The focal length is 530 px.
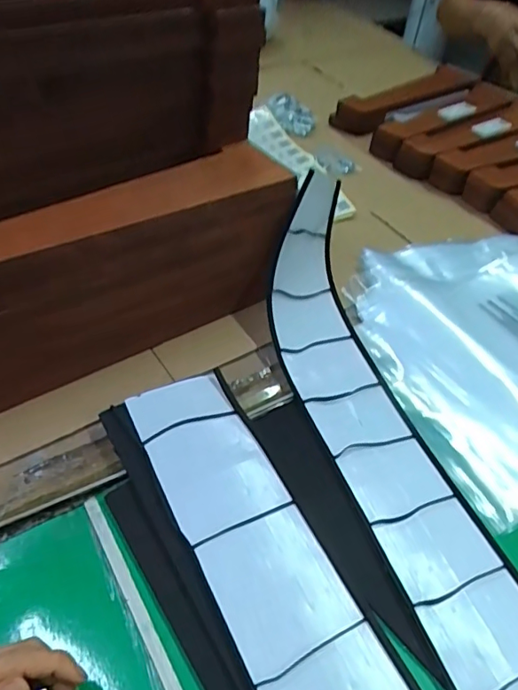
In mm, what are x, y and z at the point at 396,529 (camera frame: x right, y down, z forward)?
(111, 149, 423)

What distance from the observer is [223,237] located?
492mm

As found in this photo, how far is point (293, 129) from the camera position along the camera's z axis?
0.922 meters

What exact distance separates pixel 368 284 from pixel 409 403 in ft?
0.541

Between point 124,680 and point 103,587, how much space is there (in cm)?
6.2

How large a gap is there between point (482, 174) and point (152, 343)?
55.2cm

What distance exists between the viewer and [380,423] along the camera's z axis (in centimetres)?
50.0

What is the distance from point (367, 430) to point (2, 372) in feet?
1.071

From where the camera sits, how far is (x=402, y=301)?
2.022 feet

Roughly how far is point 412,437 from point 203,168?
328mm

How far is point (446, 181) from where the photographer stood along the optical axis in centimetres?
79.9

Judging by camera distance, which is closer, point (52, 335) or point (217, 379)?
point (52, 335)

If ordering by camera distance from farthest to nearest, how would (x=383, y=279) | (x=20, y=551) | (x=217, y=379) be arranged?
1. (x=383, y=279)
2. (x=217, y=379)
3. (x=20, y=551)

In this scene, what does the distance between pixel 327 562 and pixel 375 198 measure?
1.803ft

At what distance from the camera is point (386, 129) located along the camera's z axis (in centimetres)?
85.1

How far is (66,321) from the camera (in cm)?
45.2

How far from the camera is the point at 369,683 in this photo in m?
0.346

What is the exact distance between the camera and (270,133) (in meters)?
0.886

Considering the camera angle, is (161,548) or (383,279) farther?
(383,279)

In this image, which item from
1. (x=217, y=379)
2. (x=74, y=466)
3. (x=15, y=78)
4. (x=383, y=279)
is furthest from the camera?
(x=383, y=279)

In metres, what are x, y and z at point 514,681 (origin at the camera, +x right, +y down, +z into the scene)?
(0.173, 0.227, 0.356)

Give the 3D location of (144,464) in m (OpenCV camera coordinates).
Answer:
(-0.096, 0.099, 0.438)

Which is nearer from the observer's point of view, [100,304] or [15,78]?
[15,78]
